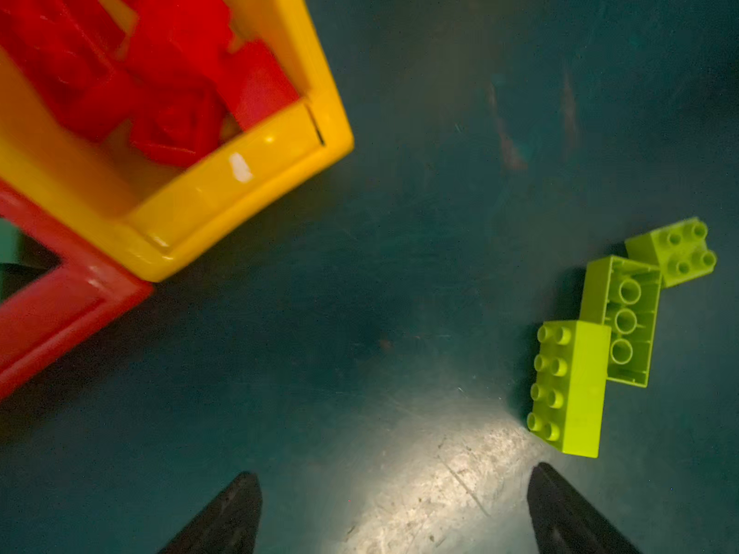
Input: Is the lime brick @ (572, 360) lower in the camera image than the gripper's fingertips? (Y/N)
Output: N
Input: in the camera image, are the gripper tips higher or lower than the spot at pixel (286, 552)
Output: higher
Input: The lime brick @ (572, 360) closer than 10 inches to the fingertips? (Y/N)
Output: Y
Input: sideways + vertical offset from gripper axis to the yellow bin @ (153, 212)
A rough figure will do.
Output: left: 4 inches; up: 2 inches
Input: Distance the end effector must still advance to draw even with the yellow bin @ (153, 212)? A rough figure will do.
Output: 3 inches
